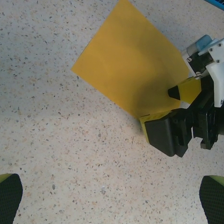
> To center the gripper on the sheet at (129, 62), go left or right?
right
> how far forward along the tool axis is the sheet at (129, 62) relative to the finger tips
250 mm
